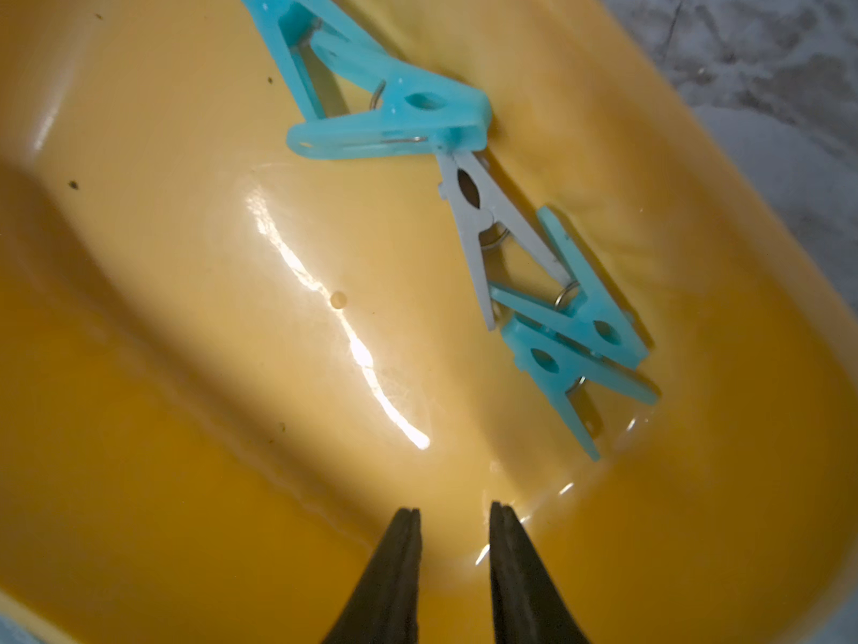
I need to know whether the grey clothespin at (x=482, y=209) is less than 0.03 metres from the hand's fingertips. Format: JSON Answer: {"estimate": false}
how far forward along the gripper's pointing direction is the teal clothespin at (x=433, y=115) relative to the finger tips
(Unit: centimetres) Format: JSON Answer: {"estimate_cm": 4}
